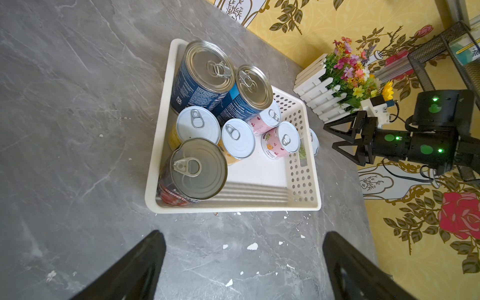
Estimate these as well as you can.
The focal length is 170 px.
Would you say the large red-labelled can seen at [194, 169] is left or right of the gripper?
left
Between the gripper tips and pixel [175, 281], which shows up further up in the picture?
the gripper tips
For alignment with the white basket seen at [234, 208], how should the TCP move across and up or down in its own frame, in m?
left 0.010m, then down 0.099m
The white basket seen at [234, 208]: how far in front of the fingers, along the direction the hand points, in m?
0.118m
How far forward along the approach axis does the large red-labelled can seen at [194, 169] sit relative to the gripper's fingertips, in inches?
4.2in
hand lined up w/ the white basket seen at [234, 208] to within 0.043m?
no
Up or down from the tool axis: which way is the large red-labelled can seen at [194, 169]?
down
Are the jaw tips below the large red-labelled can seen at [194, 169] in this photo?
yes
